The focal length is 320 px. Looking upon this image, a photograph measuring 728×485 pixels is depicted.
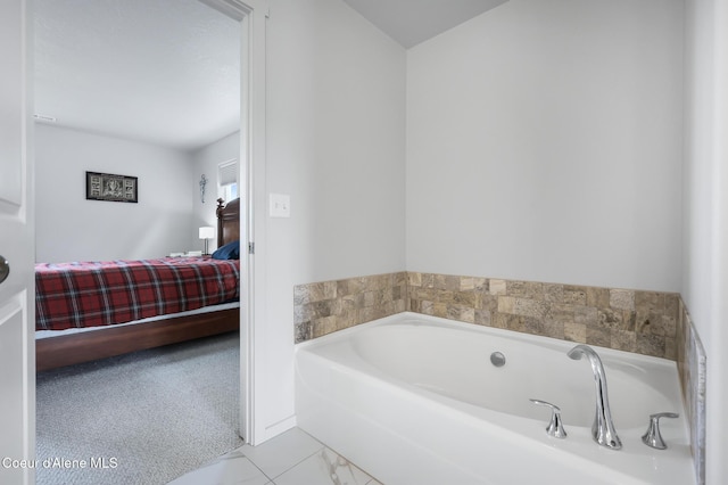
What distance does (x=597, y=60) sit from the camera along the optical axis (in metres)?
1.62

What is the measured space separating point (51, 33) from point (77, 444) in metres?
2.93

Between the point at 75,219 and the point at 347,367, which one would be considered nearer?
the point at 347,367

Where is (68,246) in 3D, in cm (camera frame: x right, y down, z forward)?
(-427, 6, 466)

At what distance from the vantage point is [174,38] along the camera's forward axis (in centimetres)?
255

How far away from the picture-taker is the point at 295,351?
174 cm

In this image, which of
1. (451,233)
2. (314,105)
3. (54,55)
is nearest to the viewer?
(314,105)

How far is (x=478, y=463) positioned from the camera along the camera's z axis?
1.04 meters

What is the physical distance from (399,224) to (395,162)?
0.46 meters

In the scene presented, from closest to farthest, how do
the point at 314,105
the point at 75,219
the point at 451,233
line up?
the point at 314,105 < the point at 451,233 < the point at 75,219

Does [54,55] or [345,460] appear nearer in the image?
[345,460]

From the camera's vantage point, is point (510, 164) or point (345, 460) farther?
point (510, 164)

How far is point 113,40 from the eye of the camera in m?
2.57

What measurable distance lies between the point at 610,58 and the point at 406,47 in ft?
4.33

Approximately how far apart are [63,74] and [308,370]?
12.2 ft

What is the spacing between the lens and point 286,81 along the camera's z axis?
1.69m

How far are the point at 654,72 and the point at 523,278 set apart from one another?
1141 mm

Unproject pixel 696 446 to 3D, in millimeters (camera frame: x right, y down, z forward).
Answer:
(850, 522, 822)

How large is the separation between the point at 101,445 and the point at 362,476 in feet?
4.21

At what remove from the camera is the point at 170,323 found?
112 inches

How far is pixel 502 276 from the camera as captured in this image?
1.96 m

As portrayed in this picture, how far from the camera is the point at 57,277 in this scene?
2342 mm

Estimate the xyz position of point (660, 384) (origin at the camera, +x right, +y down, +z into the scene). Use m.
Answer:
(1.20, 0.57, 1.30)
